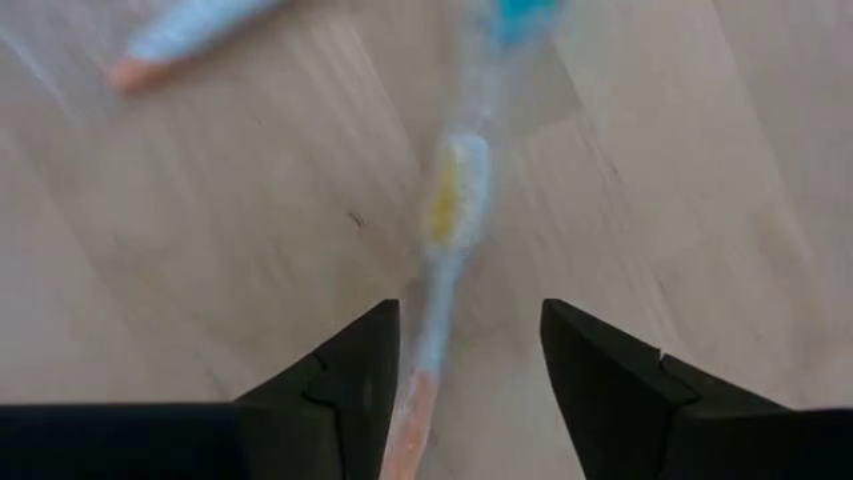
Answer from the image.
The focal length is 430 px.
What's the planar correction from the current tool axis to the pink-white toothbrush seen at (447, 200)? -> left: 5 mm; up: 25 mm
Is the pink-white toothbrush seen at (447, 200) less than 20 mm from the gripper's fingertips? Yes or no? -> no
